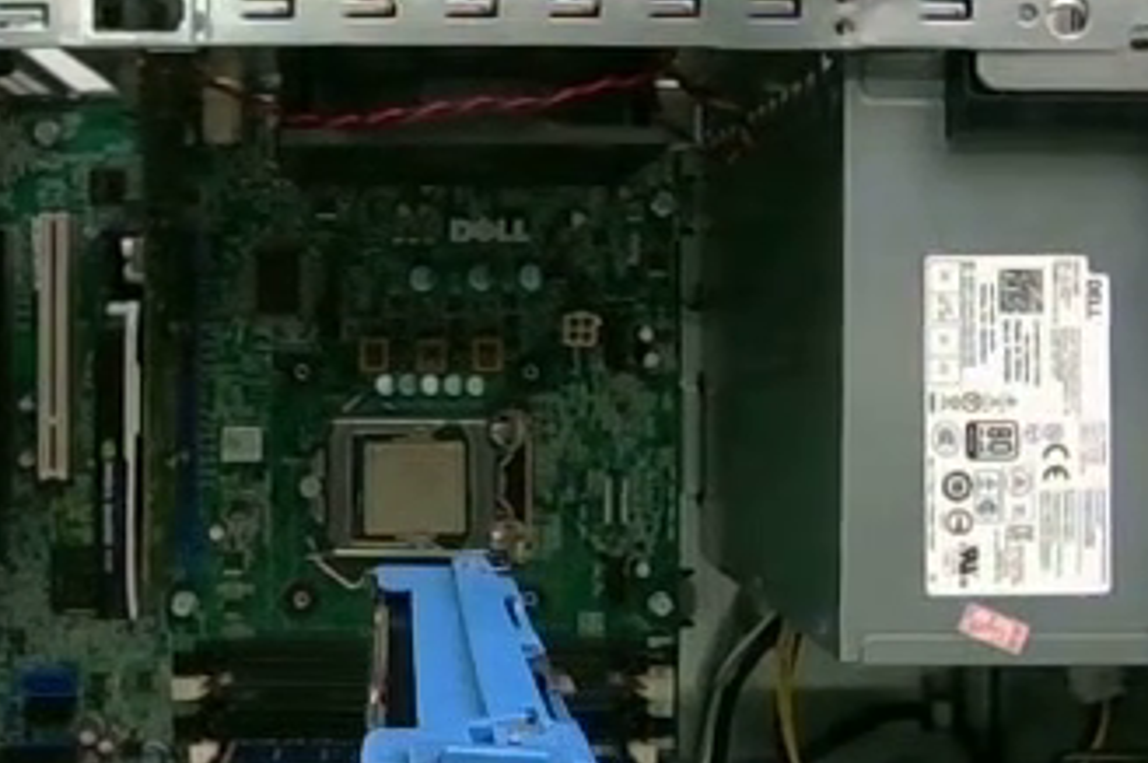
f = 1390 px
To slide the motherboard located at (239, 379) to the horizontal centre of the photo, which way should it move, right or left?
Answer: Right.
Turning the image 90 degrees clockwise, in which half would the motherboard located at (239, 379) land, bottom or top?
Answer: Top.
